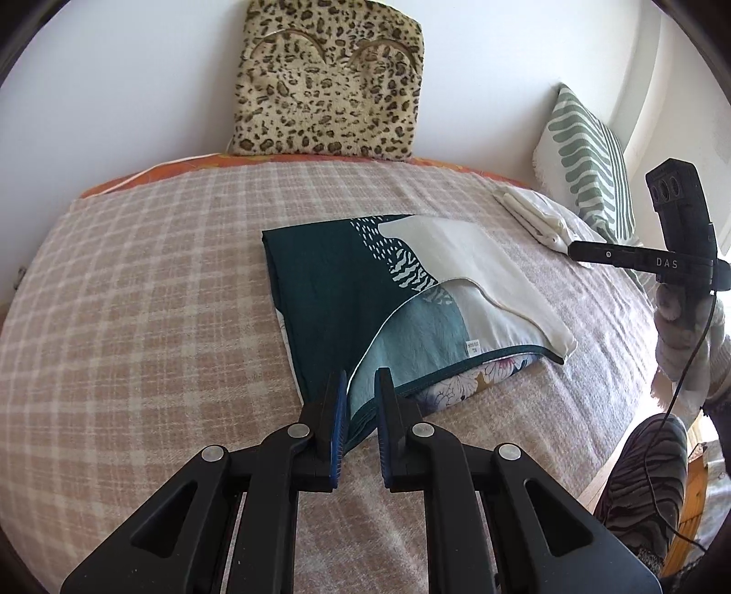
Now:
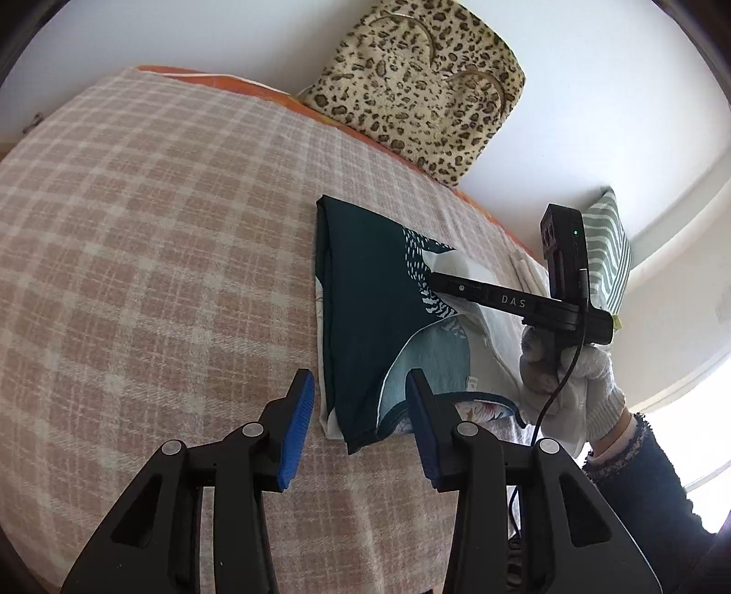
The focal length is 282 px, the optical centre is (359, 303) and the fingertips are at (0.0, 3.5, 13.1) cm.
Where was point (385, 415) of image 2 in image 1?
[353, 417]
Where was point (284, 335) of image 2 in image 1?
[259, 371]
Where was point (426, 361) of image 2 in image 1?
[408, 341]
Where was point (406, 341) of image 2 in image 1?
[377, 331]
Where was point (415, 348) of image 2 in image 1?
[394, 331]
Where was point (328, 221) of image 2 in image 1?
[271, 253]
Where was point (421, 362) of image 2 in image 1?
[402, 345]
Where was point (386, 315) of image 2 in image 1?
[350, 315]
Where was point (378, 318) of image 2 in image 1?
[342, 321]
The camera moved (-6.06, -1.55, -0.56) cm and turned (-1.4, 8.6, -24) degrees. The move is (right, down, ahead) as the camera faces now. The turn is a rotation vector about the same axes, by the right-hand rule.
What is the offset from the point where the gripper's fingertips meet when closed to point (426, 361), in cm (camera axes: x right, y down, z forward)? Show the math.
In image 1: (408, 341)
Lens distortion: small
With the camera's turn undone = (408, 341) rotated by (1.4, -8.6, 24) degrees = (348, 342)
Parallax in x = 348 - 426 = -78 px
Pixels from centre = 348 - 359 = -11 px
Depth = (focal length × move right - pixels from centre × move ahead) / parallax = (282 × (-6.06) - (-11) × (-0.56)) / (-78) = (-1708.92 - 6.16) / (-78) = -1715.08 / (-78) = 22.0 cm
Right of the camera ≈ 5.4 cm
Down from the camera ≈ 4.7 cm
From the fingertips = (right, down, depth) - fingertips = (5.4, 4.7, 22.0) - (0.0, 3.5, 13.1) = (5.4, 1.2, 8.9) cm
Would closing now pinch that exact spot? no
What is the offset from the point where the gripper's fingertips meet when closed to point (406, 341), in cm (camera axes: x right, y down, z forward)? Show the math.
In image 1: (377, 331)
Lens distortion: small
With the camera's turn undone = (377, 331) rotated by (1.4, -8.6, 24) degrees = (324, 320)
Parallax in x = 324 - 406 = -82 px
Pixels from centre = 324 - 359 = -35 px
Depth = (focal length × move right - pixels from centre × move ahead) / parallax = (282 × (-6.06) - (-35) × (-0.56)) / (-82) = (-1708.92 - 19.6) / (-82) = -1728.52 / (-82) = 21.1 cm
Right of the camera = (x - centre x) × depth / focal length = (406 - 359) × 21.1 / 282 = 3.5 cm
Down from the camera = (y - centre y) × depth / focal length = (341 - 303) × 21.1 / 282 = 2.8 cm
From the fingertips = (right, down, depth) - fingertips = (3.5, 2.8, 21.1) - (0.0, 3.5, 13.1) = (3.5, -0.7, 8.0) cm
Would closing now pinch that exact spot? no
